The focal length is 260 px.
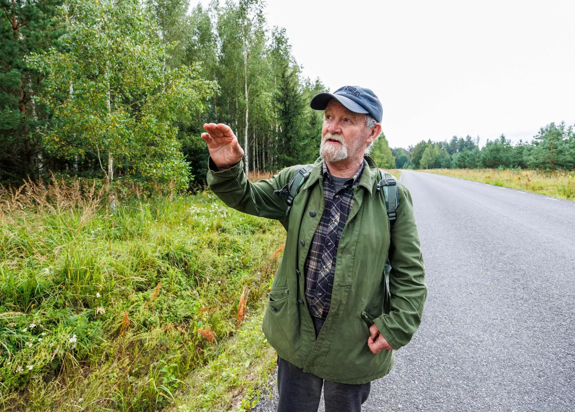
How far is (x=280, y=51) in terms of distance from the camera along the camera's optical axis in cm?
1941

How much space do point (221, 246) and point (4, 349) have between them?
2684 millimetres

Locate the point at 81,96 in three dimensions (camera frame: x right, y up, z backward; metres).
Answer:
(-4.94, 2.64, -6.32)

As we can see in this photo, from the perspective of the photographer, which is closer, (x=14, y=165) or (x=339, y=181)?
(x=339, y=181)

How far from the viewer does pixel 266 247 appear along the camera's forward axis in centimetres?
493

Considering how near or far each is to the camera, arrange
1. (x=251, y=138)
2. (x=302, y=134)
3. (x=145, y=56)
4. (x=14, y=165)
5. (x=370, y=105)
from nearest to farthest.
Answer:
(x=370, y=105) < (x=145, y=56) < (x=14, y=165) < (x=302, y=134) < (x=251, y=138)

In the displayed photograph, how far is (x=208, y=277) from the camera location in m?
3.86

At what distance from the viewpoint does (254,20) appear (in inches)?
631

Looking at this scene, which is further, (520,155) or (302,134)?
(520,155)

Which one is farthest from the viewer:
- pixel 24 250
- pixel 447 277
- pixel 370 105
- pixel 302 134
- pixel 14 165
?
pixel 302 134

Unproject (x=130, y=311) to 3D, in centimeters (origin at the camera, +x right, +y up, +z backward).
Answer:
(-180, -121, -301)

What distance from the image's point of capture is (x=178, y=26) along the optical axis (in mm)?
16219

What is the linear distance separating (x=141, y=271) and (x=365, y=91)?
11.3ft

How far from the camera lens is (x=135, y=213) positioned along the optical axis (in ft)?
16.9

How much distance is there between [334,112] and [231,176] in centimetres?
71

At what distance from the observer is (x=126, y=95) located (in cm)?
688

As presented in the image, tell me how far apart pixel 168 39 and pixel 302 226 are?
1920 centimetres

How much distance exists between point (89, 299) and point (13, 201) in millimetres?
2320

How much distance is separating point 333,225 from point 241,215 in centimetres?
470

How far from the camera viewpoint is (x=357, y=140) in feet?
4.91

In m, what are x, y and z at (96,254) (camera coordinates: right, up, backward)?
(-2.46, -0.62, -3.39)

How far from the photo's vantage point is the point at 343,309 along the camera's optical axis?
4.39ft

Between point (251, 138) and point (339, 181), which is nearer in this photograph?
point (339, 181)
